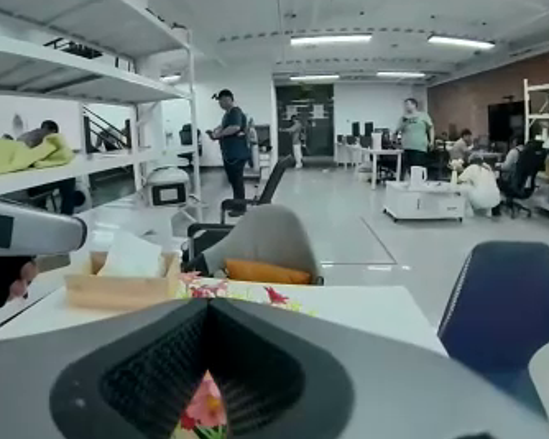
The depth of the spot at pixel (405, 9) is 9.3 feet.
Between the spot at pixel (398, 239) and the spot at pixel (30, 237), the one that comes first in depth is the spot at pixel (30, 237).
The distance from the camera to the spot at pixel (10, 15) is 1.8 feet.
